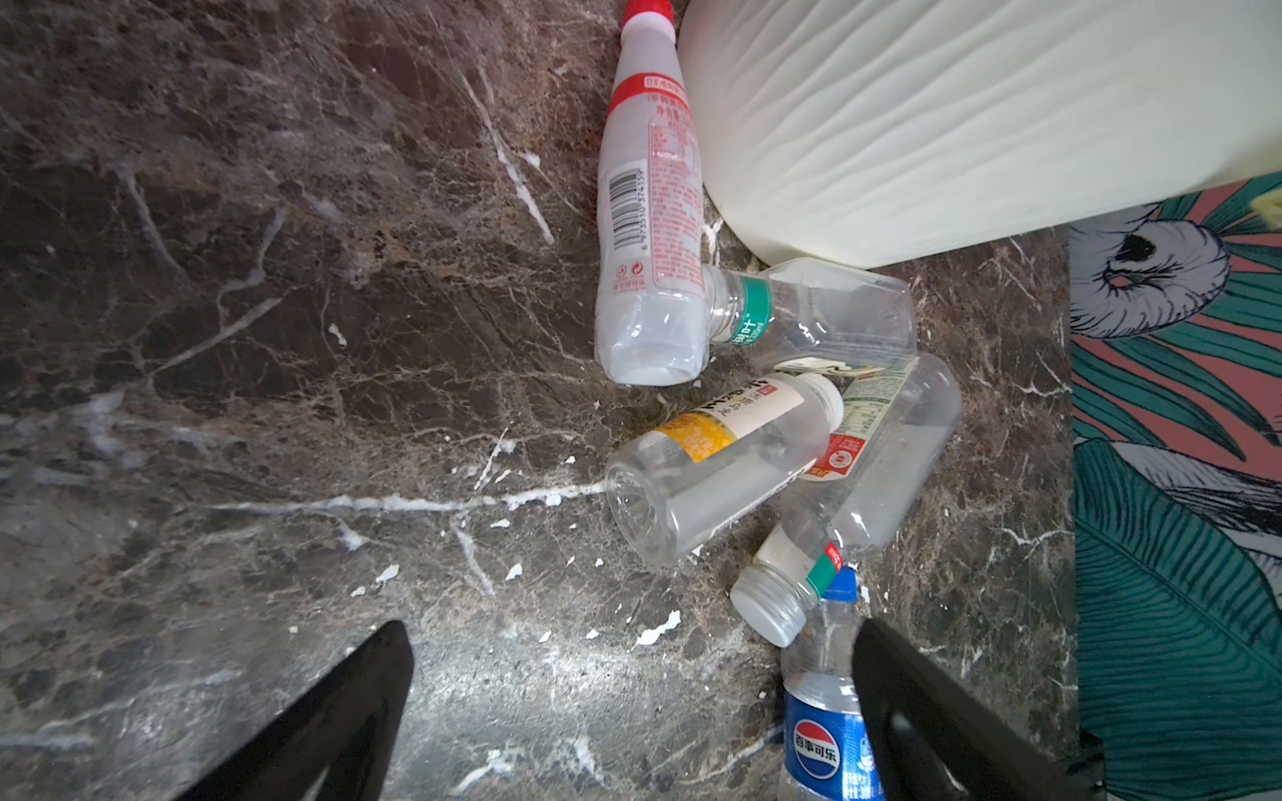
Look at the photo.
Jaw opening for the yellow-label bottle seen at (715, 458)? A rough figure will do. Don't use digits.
Fifty-five millimetres.
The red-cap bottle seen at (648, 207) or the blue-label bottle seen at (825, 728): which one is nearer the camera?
The red-cap bottle.
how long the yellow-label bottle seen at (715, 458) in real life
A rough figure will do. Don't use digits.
One hundred forty-nine millimetres.
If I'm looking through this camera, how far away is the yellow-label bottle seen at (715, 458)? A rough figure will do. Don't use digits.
Two hundred twelve millimetres.
